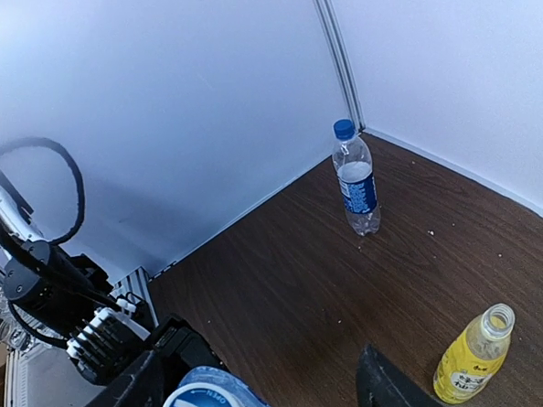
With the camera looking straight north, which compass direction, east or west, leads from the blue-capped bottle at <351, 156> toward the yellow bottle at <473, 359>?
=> east
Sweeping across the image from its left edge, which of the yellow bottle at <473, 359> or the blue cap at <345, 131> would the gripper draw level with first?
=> the blue cap
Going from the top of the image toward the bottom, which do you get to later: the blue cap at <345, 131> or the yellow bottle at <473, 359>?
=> the yellow bottle
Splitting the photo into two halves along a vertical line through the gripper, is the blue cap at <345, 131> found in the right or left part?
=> right
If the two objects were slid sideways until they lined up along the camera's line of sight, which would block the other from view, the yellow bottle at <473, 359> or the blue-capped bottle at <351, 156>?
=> the yellow bottle
